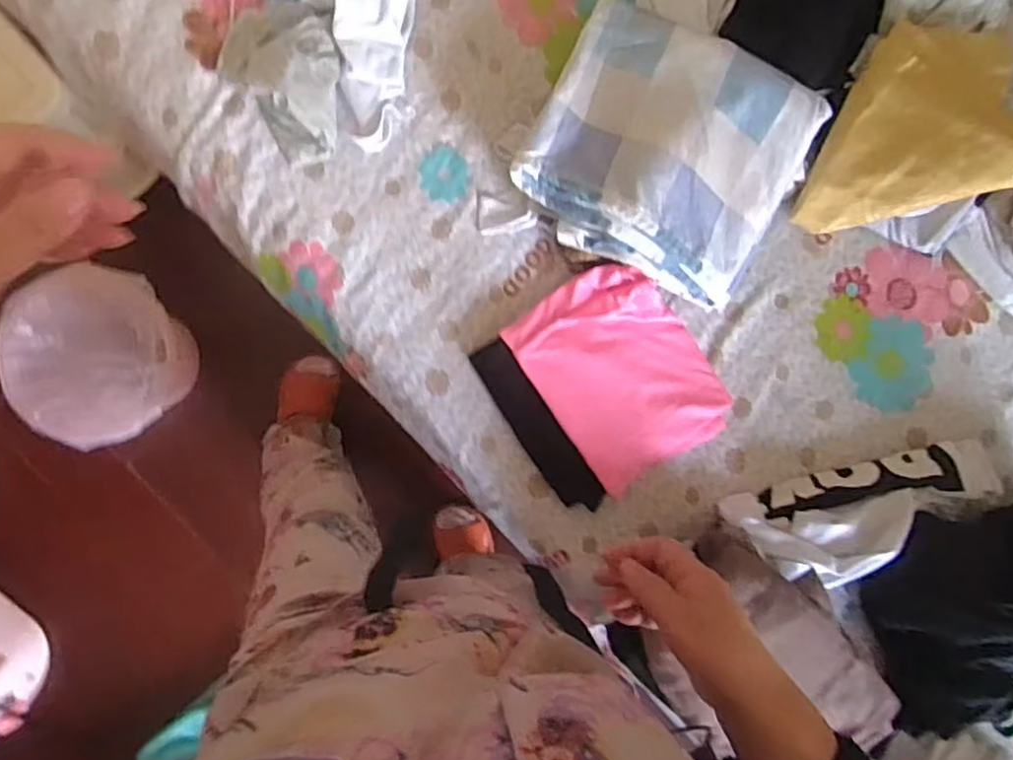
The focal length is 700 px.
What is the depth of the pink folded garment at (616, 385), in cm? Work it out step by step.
Opposite edges: (548, 294), (655, 466)
Physical span: about 25.0 cm
Apparent span = sqrt((655 - 548)^2 + (466 - 294)^2) = 203 px
Distance = focal length * physical span / apparent span = 700 * 25.0 / 203 = 86.2 cm
